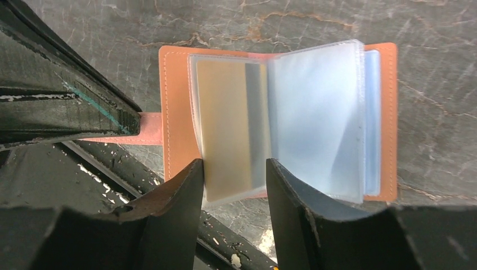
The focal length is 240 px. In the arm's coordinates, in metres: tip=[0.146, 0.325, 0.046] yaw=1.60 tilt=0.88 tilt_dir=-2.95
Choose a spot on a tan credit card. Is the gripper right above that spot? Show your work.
Tan credit card: at (225, 124)
Spot straight below the gripper: (235, 163)
Gap right in the picture ~ -0.002 m
Gap up in the picture ~ 0.023 m
Picture right, in the arm's axes = (cos(yaw), sin(yaw)) = (cos(1.60), sin(1.60)) = (-0.029, 1.000)
Picture up, in the arm's axes = (-sin(yaw), cos(yaw)) = (-1.000, -0.029)
Move = gap right * picture right + gap up * picture up = -0.002 * (-0.029, 1.000) + 0.023 * (-1.000, -0.029) = (-0.023, -0.003) m
Goal = tip + move = (0.146, 0.325) + (-0.023, -0.003) = (0.123, 0.322) m
Distance to move = sqrt((-0.023)**2 + (-0.003)**2) = 0.023 m
Lined up (within 0.02 m)? 0.023 >= 0.02, so no
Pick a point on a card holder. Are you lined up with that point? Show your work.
Card holder: at (174, 101)
Spot straight below the gripper: (235, 163)
Gap right in the picture ~ -0.033 m
Gap up in the picture ~ 0.037 m
Picture right, in the arm's axes = (cos(yaw), sin(yaw)) = (cos(1.60), sin(1.60)) = (-0.029, 1.000)
Picture up, in the arm's axes = (-sin(yaw), cos(yaw)) = (-1.000, -0.029)
Move = gap right * picture right + gap up * picture up = -0.033 * (-0.029, 1.000) + 0.037 * (-1.000, -0.029) = (-0.036, -0.034) m
Goal = tip + move = (0.146, 0.325) + (-0.036, -0.034) = (0.110, 0.291) m
Distance to move = sqrt((-0.036)**2 + (-0.034)**2) = 0.050 m
Lined up (within 0.02 m)? 0.050 >= 0.02, so no
